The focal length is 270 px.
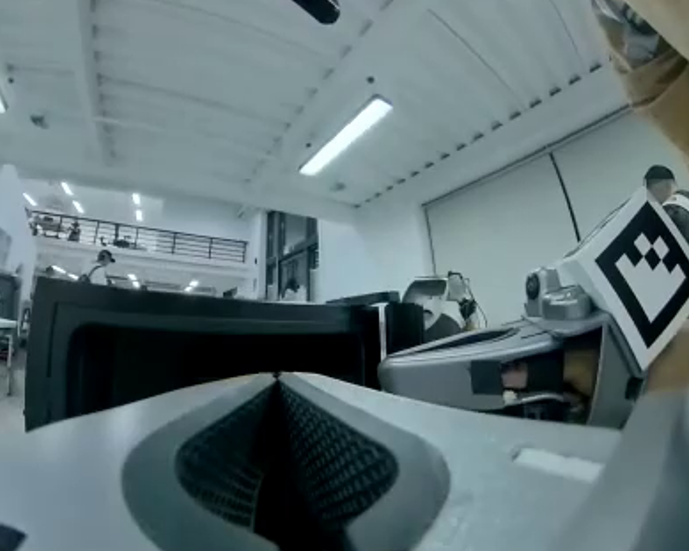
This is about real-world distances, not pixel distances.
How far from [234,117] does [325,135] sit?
3.153 feet

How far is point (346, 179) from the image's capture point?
3.592 meters

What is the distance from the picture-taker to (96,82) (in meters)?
1.236

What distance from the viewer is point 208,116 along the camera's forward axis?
2036 millimetres

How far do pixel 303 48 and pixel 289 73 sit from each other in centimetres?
26.0

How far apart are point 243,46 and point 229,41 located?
0.113m

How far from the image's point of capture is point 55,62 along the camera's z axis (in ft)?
2.996

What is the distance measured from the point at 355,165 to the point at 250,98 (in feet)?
5.387

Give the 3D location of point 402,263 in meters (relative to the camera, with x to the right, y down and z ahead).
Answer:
(0.841, -0.169, 3.927)

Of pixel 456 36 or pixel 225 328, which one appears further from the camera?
pixel 456 36

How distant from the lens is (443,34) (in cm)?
153.4

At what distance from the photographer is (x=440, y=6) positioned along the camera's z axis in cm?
130.2

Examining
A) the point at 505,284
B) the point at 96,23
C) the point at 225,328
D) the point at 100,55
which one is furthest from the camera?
the point at 505,284

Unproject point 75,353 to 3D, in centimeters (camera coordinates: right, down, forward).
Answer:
(-21.4, 7.5, 15.1)

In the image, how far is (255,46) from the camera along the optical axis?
1.450 meters

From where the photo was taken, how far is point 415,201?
3.668 metres

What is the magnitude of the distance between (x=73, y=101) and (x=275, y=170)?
7.869ft

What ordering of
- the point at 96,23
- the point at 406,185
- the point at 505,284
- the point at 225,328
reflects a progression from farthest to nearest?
the point at 406,185 → the point at 505,284 → the point at 96,23 → the point at 225,328

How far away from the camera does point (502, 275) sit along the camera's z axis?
10.147 feet

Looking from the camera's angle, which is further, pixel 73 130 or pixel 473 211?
pixel 473 211

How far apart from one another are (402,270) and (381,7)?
3.154 meters

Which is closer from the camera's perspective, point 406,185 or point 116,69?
point 116,69

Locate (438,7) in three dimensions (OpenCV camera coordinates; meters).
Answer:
(0.763, -1.755, 1.318)
